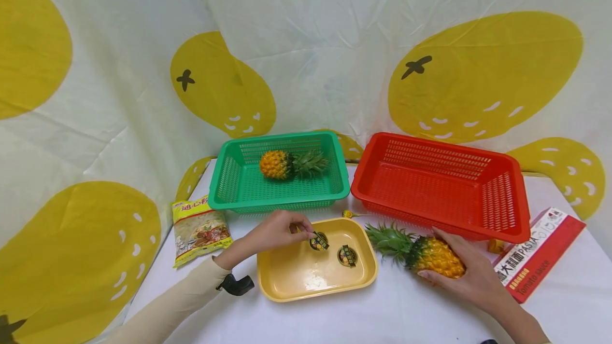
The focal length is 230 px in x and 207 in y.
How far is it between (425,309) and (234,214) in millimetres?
494

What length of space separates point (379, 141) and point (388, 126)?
53mm

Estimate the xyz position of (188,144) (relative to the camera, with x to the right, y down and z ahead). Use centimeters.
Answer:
(-35.4, -9.3, 67.4)

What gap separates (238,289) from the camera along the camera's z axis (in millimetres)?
404

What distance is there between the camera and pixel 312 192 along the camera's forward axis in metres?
0.660

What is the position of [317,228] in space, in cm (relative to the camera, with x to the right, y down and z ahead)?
(2.9, 15.5, 55.8)

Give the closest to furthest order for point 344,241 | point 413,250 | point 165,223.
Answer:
point 413,250 < point 344,241 < point 165,223

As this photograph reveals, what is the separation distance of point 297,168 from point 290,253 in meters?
0.247

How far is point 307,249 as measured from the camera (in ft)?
1.810

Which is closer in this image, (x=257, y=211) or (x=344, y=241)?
(x=344, y=241)

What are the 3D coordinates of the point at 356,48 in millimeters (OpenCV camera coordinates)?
(103, -283, 468)

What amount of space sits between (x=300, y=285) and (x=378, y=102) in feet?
1.672

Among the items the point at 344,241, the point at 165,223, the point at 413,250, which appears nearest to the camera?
the point at 413,250

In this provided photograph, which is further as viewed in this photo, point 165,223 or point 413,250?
point 165,223

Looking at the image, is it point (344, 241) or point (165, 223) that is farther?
point (165, 223)

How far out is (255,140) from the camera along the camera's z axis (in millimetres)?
699

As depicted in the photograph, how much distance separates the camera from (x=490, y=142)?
0.581 m

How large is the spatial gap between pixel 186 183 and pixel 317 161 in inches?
16.39

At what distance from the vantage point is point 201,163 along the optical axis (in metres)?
0.759

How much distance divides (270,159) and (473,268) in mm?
506

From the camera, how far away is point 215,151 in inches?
31.73

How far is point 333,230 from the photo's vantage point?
55.6cm

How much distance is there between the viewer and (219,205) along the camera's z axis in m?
0.552
